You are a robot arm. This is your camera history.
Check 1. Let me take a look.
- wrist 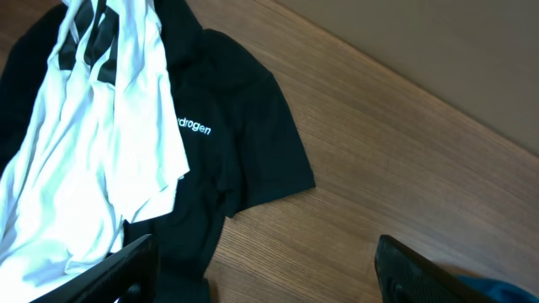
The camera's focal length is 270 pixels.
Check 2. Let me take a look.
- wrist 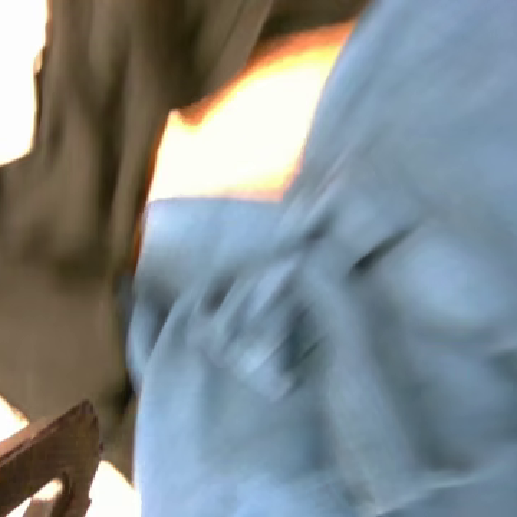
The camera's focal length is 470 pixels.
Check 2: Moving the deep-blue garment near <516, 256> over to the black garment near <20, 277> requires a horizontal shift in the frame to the left.
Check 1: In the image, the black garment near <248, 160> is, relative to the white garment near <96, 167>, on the right.
